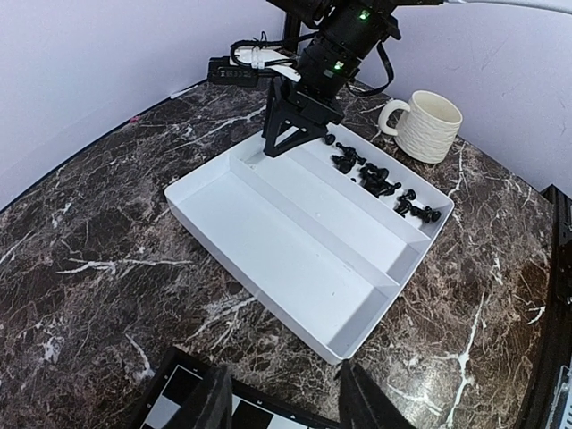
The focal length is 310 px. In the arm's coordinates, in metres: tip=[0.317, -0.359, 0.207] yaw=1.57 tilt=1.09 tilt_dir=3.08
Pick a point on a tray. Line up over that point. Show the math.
Tray: pixel (323, 250)
Going straight down, the gripper lands at: (262, 404)
Gap right in the image: about 0.066 m
Gap up in the image: about 0.167 m
Image right, in the arm's axes = (cos(yaw), sin(yaw)) = (cos(1.57), sin(1.57)) = (0.001, 1.000)
Image up, in the arm's axes = (-sin(yaw), cos(yaw)) = (-1.000, 0.001)
Move = gap right * image right + gap up * image up = 0.066 * (0.001, 1.000) + 0.167 * (-1.000, 0.001) = (-0.167, 0.066) m
New position = tip + move = (0.317, -0.359) + (-0.167, 0.066) = (0.150, -0.293) m
Length of the move = sqrt((-0.167)^2 + 0.066^2) = 0.180 m
Lined up before moving (within 0.02 m)? 0.180 >= 0.02, so no
